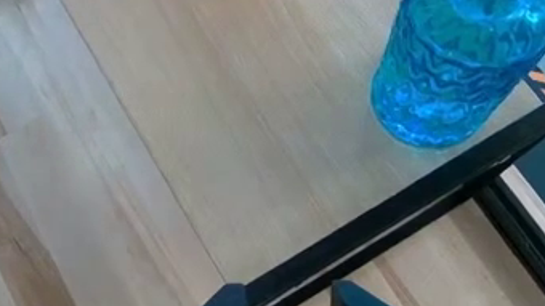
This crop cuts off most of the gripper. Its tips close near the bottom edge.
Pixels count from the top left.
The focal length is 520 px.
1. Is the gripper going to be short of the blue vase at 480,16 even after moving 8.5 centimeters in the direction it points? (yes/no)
yes
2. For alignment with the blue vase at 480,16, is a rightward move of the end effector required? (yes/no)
yes
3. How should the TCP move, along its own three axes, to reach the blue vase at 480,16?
right: 7.8 centimeters; up: 5.7 centimeters; forward: 10.9 centimeters
